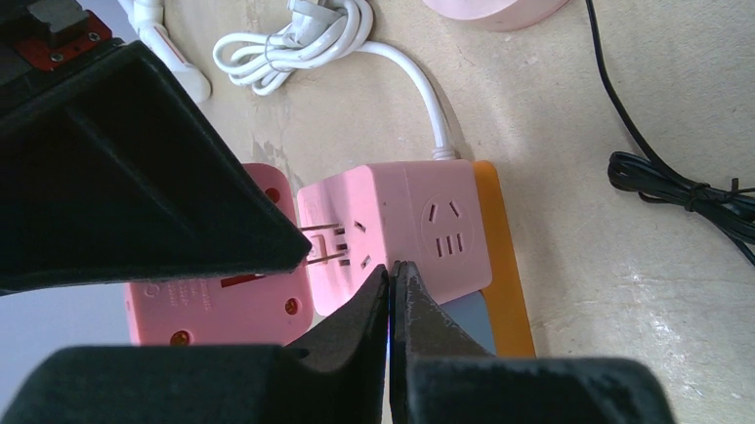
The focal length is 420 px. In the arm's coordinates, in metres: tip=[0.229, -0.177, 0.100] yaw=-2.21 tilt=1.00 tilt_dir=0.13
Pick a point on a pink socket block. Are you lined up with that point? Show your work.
Pink socket block: at (392, 212)
Going straight down, the gripper lands at: (456, 252)
Gap right in the picture ≈ -0.010 m
Gap up in the picture ≈ 0.019 m
Picture right, in the arm's axes = (cos(yaw), sin(yaw)) = (cos(-2.21), sin(-2.21)) = (-0.597, -0.803)
Picture up, in the arm's axes = (-sin(yaw), cos(yaw)) = (0.803, -0.597)
Move = gap right × picture right + gap up × picture up = -0.010 × (-0.597, -0.803) + 0.019 × (0.803, -0.597) = (0.021, -0.003) m
Target = tip + move = (0.229, -0.177) + (0.021, -0.003) = (0.250, -0.180) m
Distance to move = √(0.021² + (-0.003)²) = 0.021 m
Lined up (within 0.02 m)? 0.021 ≥ 0.02, so no
